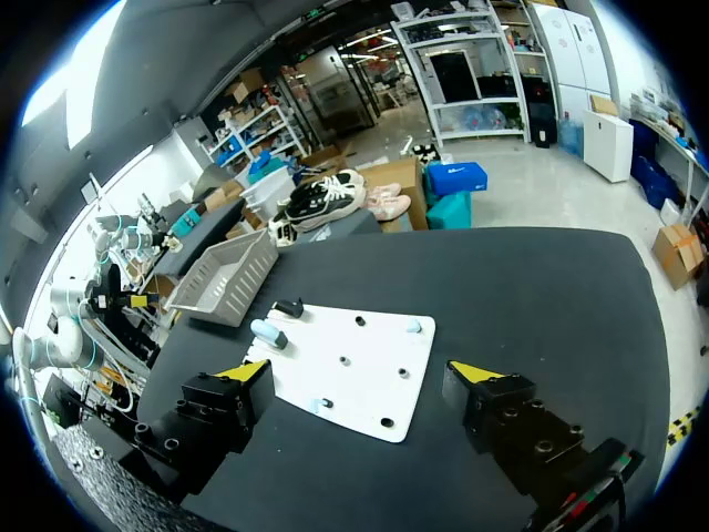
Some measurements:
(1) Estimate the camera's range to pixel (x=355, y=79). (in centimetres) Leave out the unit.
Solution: 363.7
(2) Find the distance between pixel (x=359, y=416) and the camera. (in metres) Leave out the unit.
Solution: 0.234
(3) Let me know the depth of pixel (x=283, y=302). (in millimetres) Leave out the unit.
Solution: 379
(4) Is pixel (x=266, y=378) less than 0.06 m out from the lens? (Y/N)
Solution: N
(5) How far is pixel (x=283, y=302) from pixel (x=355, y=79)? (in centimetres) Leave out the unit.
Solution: 537.7
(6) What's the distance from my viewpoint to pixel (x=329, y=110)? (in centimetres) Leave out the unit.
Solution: 414.0
